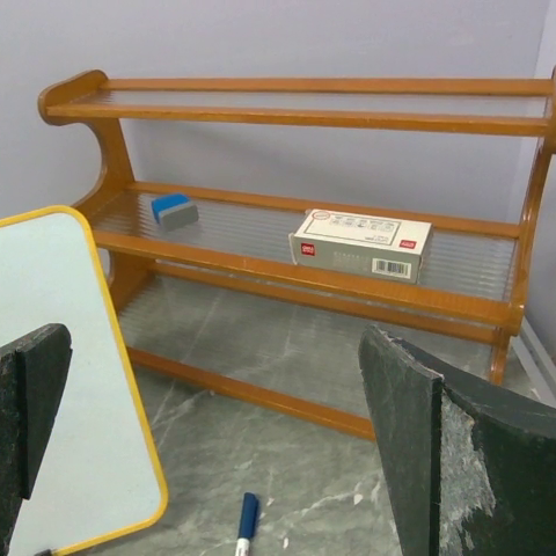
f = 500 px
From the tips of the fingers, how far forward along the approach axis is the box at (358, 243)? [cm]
21.8 cm
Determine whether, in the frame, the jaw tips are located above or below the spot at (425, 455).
above
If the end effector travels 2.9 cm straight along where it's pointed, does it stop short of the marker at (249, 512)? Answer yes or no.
yes
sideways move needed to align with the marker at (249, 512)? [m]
right by 0.020 m
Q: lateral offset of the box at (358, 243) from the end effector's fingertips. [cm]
right by 11.3 cm
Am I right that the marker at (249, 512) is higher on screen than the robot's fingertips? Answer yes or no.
no
